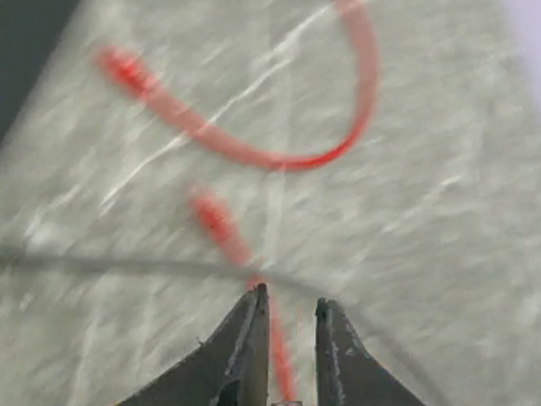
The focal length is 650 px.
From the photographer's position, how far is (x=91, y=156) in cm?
37.9

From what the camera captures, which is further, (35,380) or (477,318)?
(477,318)

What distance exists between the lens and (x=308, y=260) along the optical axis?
44.7 cm

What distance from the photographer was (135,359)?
0.351 metres

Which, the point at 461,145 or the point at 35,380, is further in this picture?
the point at 461,145

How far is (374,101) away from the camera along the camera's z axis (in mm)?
552

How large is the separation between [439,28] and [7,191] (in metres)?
0.476

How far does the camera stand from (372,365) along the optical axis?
3.94 inches

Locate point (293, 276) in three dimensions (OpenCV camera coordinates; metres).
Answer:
(0.016, 0.050, 0.434)

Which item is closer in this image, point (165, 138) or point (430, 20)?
point (165, 138)

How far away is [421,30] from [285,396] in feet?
1.329

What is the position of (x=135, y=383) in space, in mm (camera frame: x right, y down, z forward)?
(-72, 97, 346)

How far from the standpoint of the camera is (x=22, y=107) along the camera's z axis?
0.339 meters

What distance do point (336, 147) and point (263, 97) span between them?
0.070m

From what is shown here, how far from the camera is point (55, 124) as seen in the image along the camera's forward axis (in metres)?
0.373

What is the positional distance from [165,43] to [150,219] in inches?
5.01

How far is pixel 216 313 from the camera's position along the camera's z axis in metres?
0.389

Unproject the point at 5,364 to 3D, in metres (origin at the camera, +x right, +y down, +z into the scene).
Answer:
(-0.126, 0.077, 0.314)

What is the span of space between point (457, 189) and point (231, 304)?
0.279 metres

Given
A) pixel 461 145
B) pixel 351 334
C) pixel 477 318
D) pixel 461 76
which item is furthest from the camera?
pixel 461 76

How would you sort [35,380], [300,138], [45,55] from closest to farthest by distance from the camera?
1. [35,380]
2. [45,55]
3. [300,138]

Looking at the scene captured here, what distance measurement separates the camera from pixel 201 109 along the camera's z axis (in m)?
0.439

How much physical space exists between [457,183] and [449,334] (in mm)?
150
